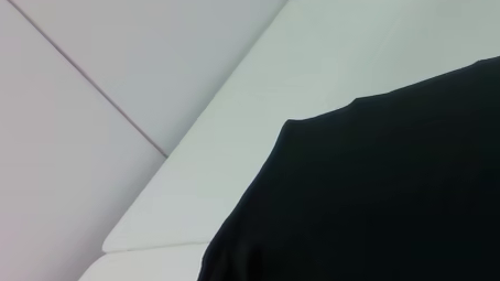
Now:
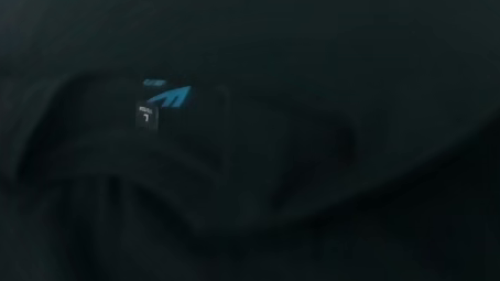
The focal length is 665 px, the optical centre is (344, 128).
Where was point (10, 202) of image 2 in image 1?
out of view
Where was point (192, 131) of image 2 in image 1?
out of view
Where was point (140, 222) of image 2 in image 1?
out of view
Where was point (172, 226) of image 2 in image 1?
out of view
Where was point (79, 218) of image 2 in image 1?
out of view
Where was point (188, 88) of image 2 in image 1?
out of view
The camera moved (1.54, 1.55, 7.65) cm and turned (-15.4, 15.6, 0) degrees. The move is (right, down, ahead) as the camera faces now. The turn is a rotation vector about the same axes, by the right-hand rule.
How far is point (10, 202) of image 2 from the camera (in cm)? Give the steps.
Match in image 1: out of view, so can't triangulate
Depth ≈ 38.7 cm
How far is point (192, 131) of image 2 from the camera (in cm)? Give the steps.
Match in image 1: out of view, so can't triangulate
Depth ≈ 35.4 cm
